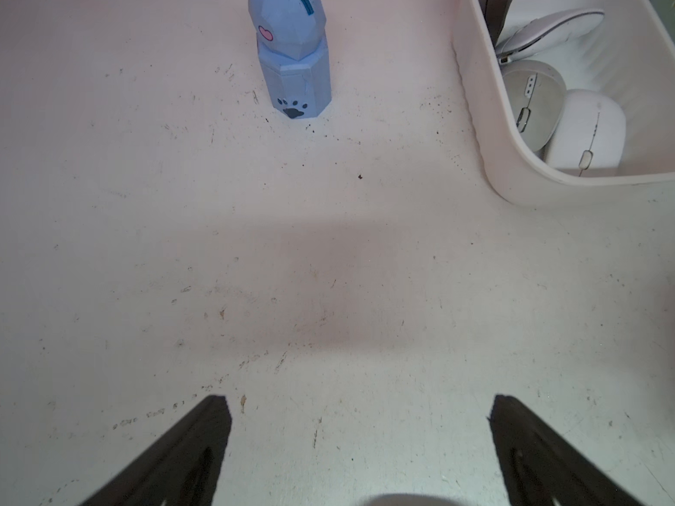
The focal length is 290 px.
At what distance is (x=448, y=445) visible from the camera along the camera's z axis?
20.1cm

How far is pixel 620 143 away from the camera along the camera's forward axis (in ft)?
0.748

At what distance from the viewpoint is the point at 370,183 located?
0.263 m

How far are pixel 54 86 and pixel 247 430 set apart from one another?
35.9 cm

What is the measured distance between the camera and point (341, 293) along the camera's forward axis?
0.235m

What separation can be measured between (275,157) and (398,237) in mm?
133

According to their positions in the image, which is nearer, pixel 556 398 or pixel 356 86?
pixel 556 398

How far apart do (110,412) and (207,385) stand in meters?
0.066

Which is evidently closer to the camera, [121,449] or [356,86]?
[121,449]

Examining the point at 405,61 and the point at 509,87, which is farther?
the point at 405,61

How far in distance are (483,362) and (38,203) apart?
38.9 centimetres

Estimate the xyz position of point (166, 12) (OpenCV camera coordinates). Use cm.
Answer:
(-19.0, -25.1, 33.5)

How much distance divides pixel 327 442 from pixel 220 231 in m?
0.176

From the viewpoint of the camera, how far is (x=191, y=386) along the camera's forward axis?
219 mm

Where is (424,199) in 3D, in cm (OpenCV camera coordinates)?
(8.0, -4.6, 25.7)

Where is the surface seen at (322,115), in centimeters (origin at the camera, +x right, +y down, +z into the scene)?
(-1.4, -12.7, 28.6)

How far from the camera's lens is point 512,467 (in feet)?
0.267

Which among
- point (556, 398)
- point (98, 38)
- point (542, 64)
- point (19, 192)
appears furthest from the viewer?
point (98, 38)

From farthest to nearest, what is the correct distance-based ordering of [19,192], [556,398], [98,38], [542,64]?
[98,38] > [19,192] > [542,64] > [556,398]

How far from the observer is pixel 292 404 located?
21.3 cm

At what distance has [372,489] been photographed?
0.642 ft

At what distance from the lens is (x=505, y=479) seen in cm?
8.5

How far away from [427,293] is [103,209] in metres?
0.283
